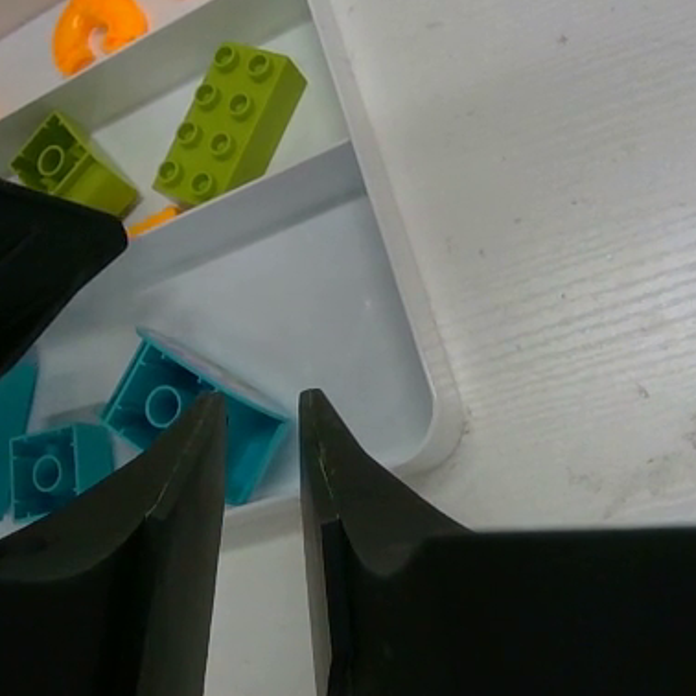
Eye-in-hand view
### In the wrist camera image, which vertical direction is the green lego at (249, 94) from the white tray at (286, 278)? Reply with down or up.
up

### Does the green lego at (249, 94) come in wider than 0.6 inches?
yep

